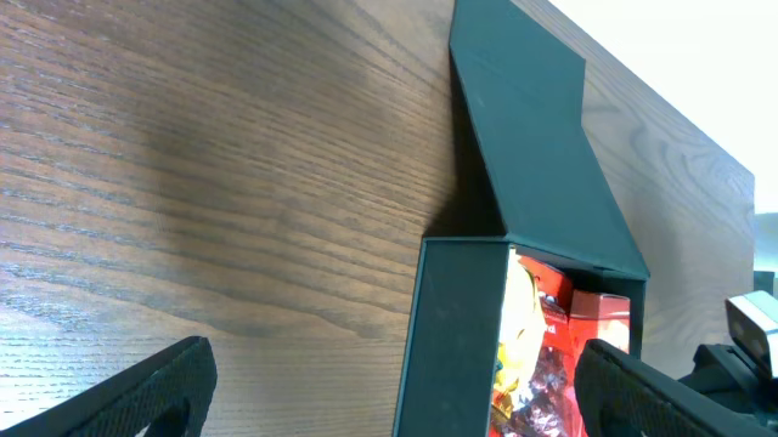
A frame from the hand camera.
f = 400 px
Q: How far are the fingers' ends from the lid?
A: 35.6 cm.
